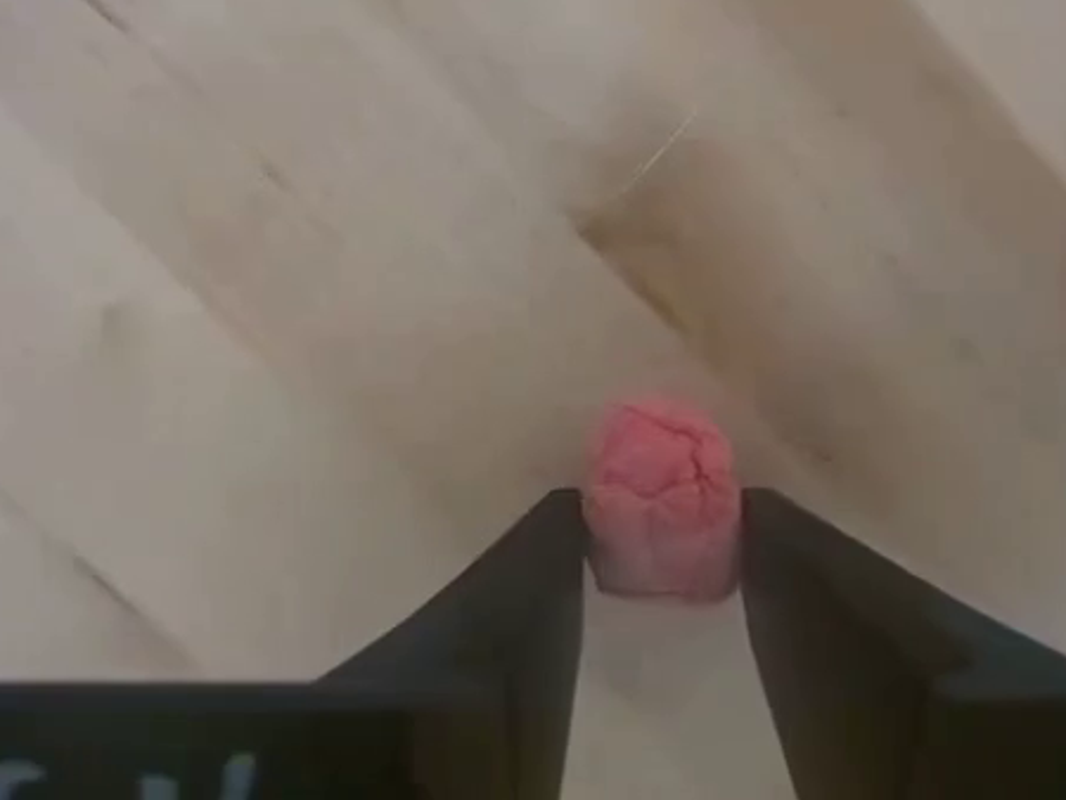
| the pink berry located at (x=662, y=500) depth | 4 inches |
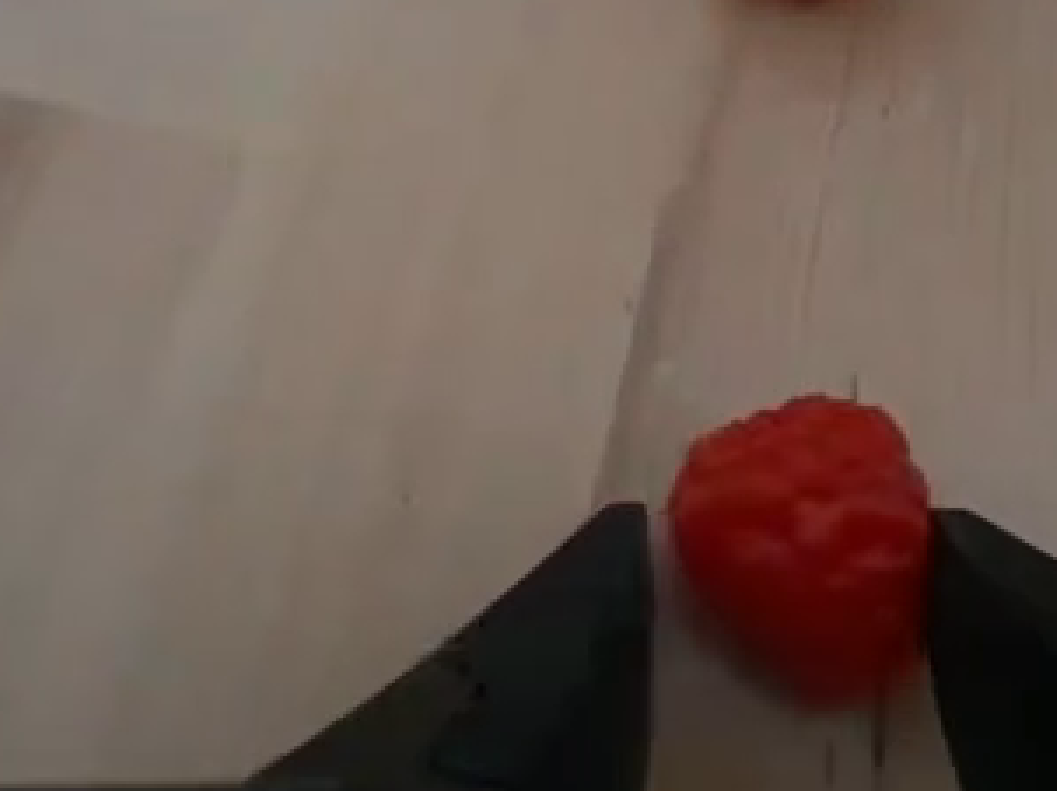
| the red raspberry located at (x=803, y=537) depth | 4 inches |
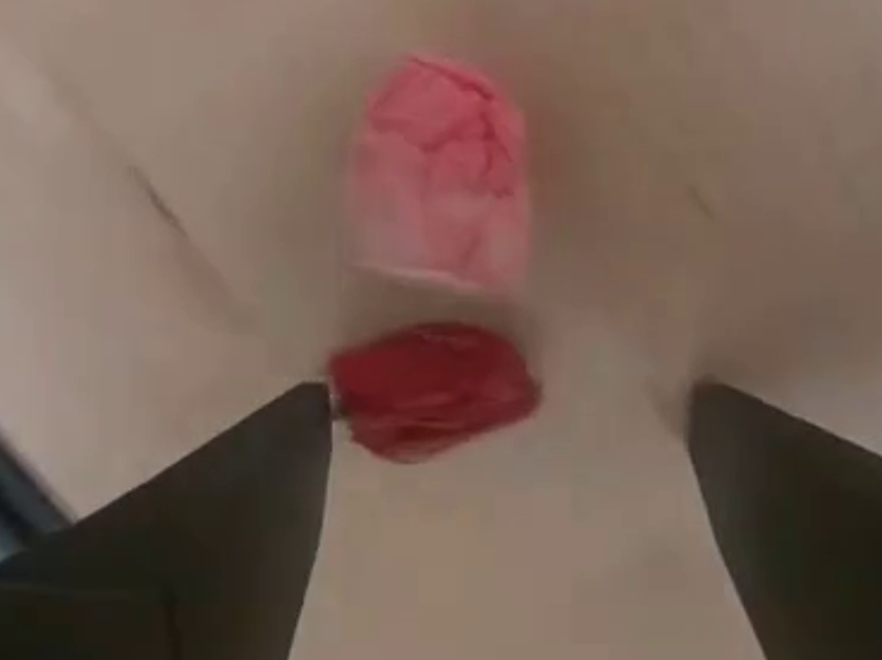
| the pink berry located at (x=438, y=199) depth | 4 inches |
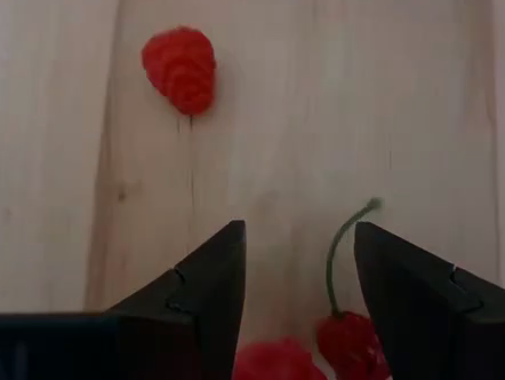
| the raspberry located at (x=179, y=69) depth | 5 inches |
